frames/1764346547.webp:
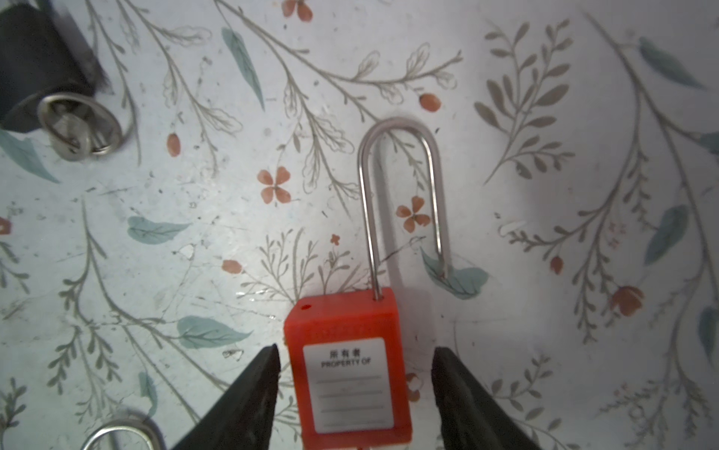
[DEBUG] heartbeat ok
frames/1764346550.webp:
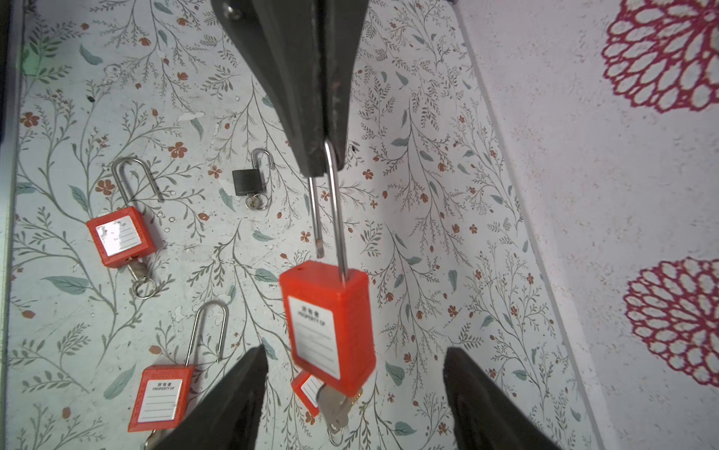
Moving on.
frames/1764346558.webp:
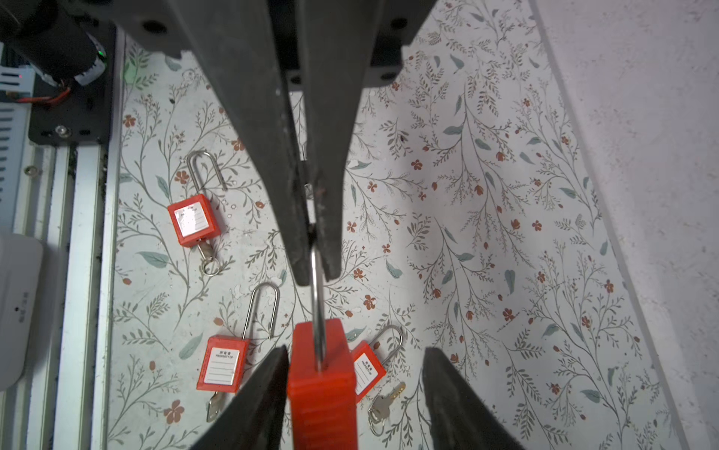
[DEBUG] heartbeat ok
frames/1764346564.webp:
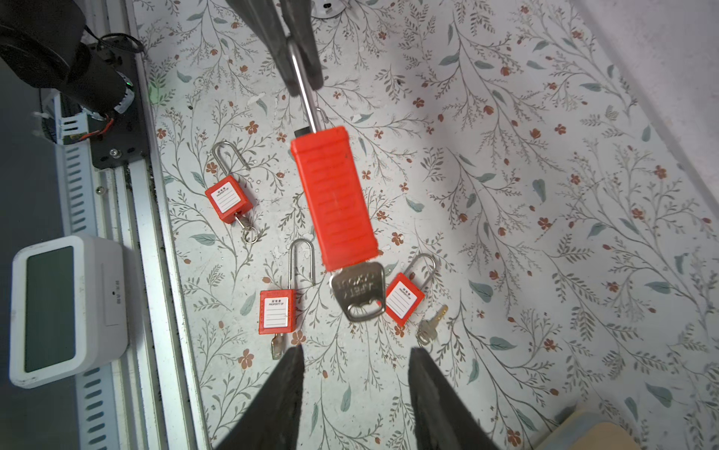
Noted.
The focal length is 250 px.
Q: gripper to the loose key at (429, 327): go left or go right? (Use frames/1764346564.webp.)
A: Right.
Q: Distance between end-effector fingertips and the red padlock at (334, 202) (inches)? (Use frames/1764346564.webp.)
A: About 2 in.
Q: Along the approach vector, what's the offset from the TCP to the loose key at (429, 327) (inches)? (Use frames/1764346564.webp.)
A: About 6 in.
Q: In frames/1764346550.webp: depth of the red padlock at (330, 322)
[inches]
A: About 4 in.
